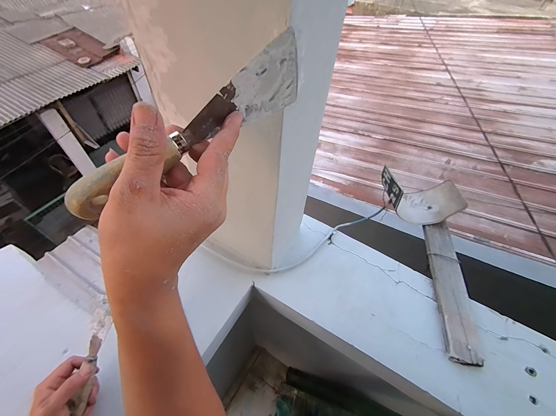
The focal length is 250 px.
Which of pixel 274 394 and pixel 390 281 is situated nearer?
pixel 390 281

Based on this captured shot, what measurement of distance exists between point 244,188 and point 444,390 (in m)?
0.489

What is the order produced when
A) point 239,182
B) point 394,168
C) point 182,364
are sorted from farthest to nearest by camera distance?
point 394,168 > point 239,182 > point 182,364

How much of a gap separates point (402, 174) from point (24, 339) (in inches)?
95.63

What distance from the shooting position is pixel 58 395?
345mm

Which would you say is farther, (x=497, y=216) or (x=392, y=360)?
(x=497, y=216)

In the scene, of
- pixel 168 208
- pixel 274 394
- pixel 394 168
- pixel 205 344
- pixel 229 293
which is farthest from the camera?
pixel 394 168

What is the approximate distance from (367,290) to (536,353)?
0.329 meters

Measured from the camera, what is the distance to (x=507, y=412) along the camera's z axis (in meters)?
0.429

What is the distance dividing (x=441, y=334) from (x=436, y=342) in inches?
0.79

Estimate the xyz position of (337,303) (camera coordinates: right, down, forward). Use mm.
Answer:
(121, 195, 512)

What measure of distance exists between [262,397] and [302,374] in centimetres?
21.7

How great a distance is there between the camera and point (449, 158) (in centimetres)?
243.8

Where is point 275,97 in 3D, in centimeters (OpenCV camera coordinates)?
(-0.2, -9.9, 22.5)

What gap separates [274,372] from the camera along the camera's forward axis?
48.16 inches

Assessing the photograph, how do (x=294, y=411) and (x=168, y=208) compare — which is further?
(x=294, y=411)

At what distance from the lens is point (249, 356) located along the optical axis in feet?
4.206

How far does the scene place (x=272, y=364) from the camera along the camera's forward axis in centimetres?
122.3

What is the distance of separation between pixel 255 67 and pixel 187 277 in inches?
16.59

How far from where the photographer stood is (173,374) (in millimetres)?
206

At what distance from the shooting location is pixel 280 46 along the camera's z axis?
18.9 centimetres

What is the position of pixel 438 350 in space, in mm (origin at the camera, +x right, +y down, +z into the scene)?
(299, 266, 471)

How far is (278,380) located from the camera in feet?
3.976
